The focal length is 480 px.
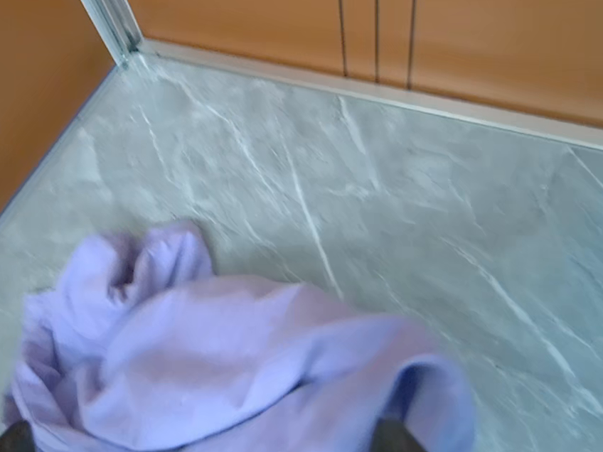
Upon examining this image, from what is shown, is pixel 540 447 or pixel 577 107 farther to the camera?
pixel 577 107

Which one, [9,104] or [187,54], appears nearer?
[9,104]

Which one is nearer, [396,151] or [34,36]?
[396,151]

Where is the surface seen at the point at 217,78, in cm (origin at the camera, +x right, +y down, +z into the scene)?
(-10.8, -17.5, 58.1)

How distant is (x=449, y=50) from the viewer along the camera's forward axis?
1.633 feet

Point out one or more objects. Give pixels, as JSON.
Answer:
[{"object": "cloth", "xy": [203, 371]}]

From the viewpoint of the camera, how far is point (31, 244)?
50.0cm

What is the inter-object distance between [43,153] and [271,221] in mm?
365

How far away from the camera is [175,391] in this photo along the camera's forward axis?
32.9cm

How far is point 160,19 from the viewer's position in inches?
24.81

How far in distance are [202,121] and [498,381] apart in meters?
0.37

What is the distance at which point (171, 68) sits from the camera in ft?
1.98

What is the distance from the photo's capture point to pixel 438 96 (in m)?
0.55

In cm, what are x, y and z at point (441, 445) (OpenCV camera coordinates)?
(6.4, 9.9, 26.5)

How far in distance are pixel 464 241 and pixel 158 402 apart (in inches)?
10.98

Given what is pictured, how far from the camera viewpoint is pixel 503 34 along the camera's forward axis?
46.2cm

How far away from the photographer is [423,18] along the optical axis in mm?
477

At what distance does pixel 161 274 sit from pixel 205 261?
0.05 m
